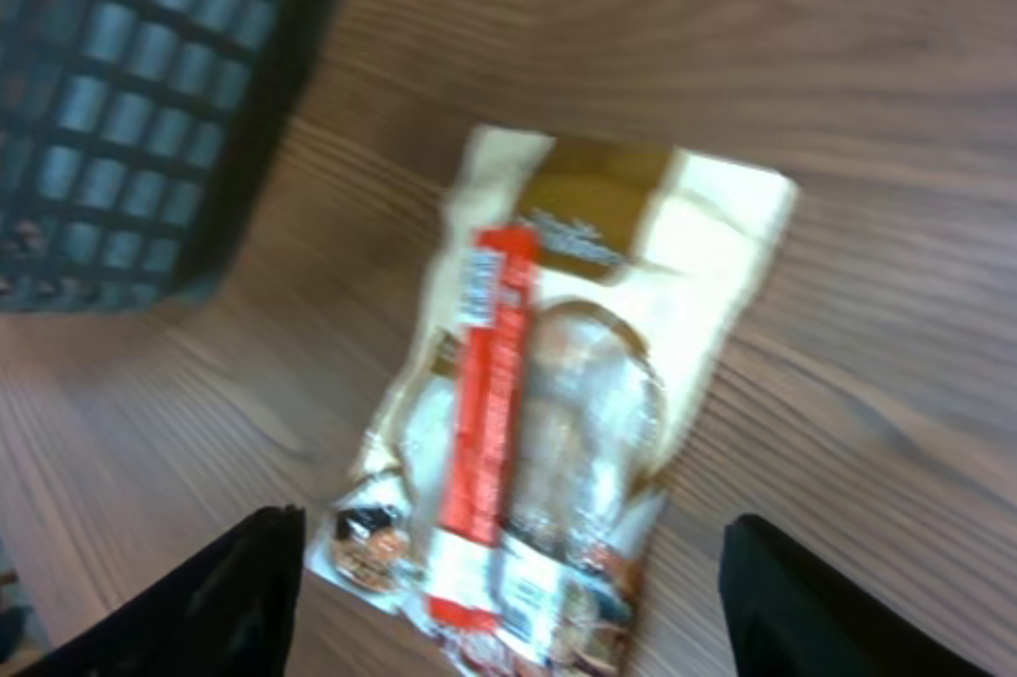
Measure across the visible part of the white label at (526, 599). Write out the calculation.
Real size ≈ 2.2 cm
Edge pixels: (502, 599), (561, 601)
Size in pixels = √((561 − 502)² + (601 − 599)²) = 59 px
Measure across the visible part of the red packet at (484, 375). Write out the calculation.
Real size ≈ 15.9 cm
Edge pixels: (459, 627), (500, 228)
Size in pixels = √((500 − 459)² + (627 − 228)²) = 401 px
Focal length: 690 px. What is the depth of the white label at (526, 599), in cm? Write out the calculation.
Distance from the camera = focal length × real size ÷ size in pixels = 690 × 2.2 ÷ 59 = 25.7 cm
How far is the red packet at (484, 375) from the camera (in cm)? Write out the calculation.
Distance from the camera = focal length × real size ÷ size in pixels = 690 × 15.9 ÷ 401 = 27.4 cm
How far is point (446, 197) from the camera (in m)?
0.35
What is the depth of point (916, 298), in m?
0.23
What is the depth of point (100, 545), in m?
0.48
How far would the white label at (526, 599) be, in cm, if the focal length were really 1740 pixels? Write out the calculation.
Distance from the camera = focal length × real size ÷ size in pixels = 1740 × 2.2 ÷ 59 = 64.9 cm
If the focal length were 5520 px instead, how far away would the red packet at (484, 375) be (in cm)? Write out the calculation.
Distance from the camera = focal length × real size ÷ size in pixels = 5520 × 15.9 ÷ 401 = 218.9 cm
